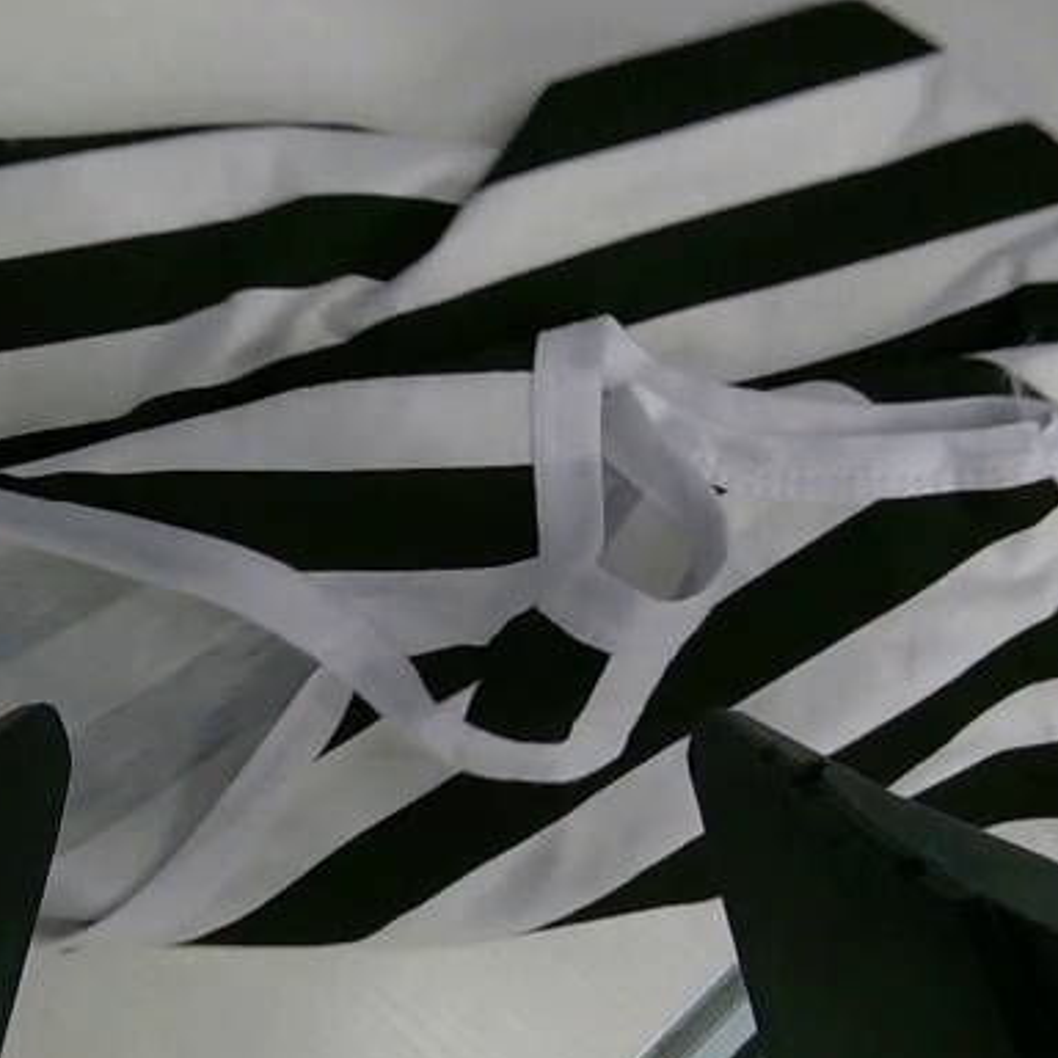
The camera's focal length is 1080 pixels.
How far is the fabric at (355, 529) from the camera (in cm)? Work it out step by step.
True span: about 17.7 cm
Endpoints: (309, 129), (404, 942)
Span in the image = sqrt((404 - 309)^2 + (942 - 129)^2) = 819 px
Depth = focal length * true span / span in the image = 1080 * 17.7 / 819 = 23.3 cm
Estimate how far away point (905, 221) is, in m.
0.23
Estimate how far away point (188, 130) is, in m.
0.23
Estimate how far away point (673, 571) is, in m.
0.21
